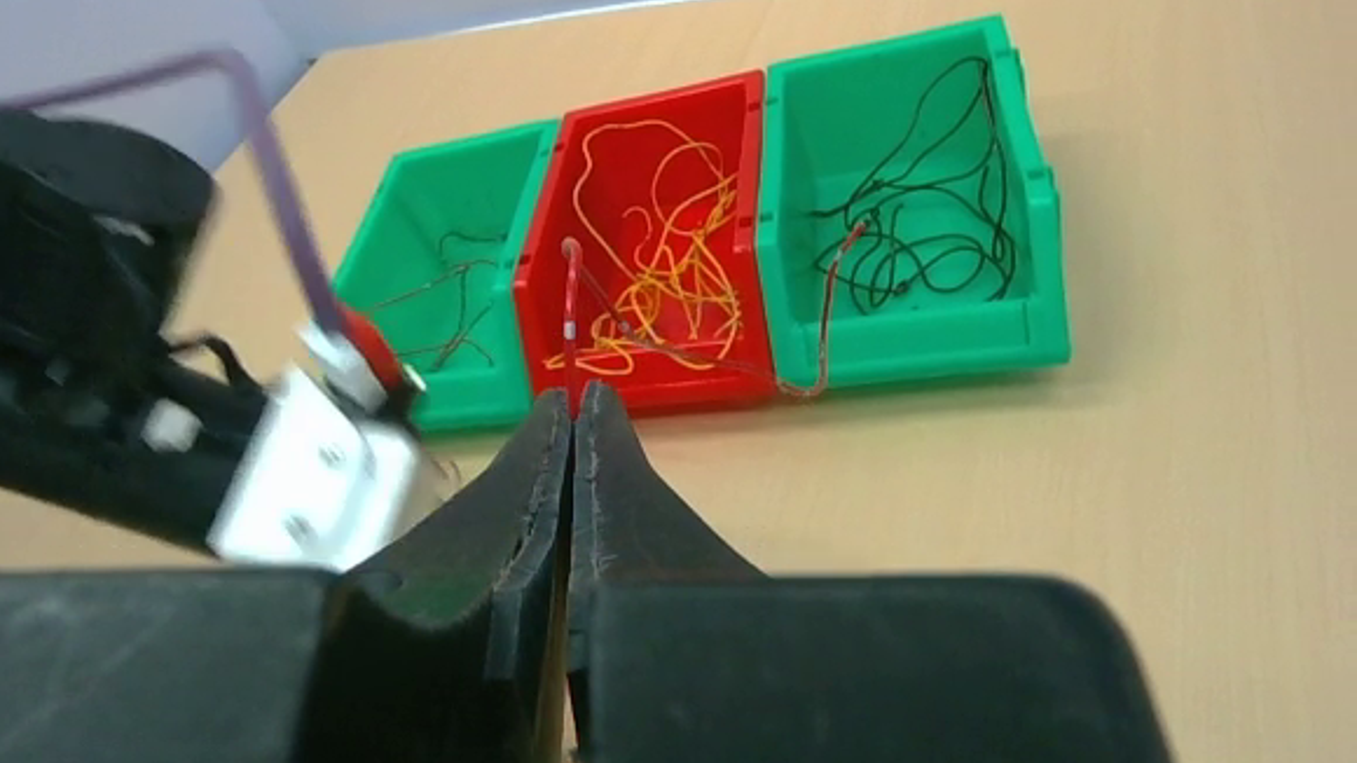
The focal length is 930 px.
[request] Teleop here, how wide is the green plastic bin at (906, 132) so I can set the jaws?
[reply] 119 mm
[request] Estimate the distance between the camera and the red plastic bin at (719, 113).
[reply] 508 mm
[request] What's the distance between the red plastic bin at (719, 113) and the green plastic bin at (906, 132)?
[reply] 100 mm
